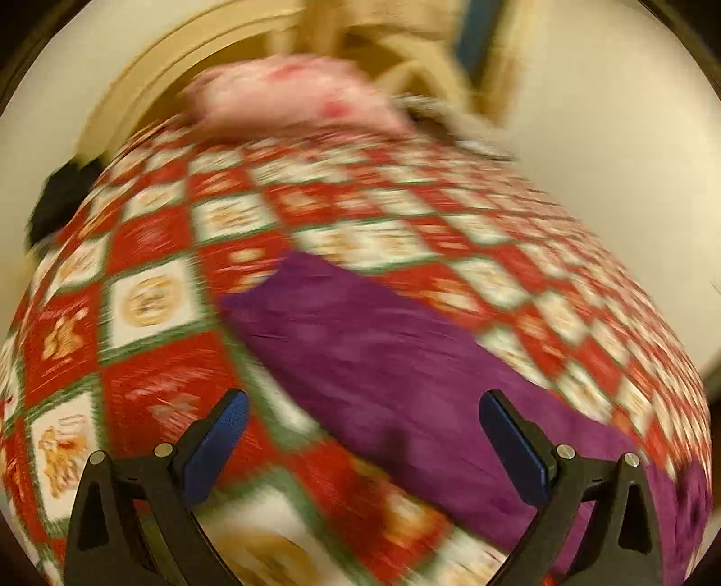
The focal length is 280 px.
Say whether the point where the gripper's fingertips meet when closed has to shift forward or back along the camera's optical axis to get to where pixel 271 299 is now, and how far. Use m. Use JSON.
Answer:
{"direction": "forward", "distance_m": 0.049}

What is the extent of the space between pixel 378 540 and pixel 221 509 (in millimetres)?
80

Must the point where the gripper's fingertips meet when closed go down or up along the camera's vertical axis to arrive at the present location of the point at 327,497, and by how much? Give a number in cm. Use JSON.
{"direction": "down", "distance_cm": 5.9}

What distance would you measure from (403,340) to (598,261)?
0.84m

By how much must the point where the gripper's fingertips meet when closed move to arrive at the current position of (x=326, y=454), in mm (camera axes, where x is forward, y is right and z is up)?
(2, -20, -41)

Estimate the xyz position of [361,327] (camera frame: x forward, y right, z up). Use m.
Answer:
(0.180, -0.002, -0.011)

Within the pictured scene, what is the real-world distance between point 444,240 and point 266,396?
0.29 metres

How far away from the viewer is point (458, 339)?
0.21m

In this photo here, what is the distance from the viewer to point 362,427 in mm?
139

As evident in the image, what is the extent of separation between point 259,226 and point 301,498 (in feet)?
0.79

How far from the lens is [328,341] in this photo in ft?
0.54

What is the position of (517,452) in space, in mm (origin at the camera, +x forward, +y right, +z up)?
(70, 49, -45)

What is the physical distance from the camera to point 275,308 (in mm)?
175

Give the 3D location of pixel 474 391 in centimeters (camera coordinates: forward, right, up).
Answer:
(18.0, 7.8, -5.7)

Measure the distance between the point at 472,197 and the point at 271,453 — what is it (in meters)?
0.58

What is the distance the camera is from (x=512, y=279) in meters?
0.33

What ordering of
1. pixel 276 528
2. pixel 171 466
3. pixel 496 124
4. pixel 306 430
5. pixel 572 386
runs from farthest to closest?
pixel 496 124
pixel 572 386
pixel 306 430
pixel 276 528
pixel 171 466

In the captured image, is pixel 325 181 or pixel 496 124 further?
pixel 496 124

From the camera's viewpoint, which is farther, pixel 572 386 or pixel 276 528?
pixel 572 386

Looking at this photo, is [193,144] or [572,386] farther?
[193,144]

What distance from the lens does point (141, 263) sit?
0.18m

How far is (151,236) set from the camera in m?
0.20

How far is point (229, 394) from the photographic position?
0.307 feet

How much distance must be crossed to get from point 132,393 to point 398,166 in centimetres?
57.7

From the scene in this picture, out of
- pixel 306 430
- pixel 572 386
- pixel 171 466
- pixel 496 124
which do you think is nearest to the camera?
pixel 171 466

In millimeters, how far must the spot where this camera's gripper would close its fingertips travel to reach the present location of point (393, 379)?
38

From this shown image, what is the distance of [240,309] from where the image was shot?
17.2 centimetres
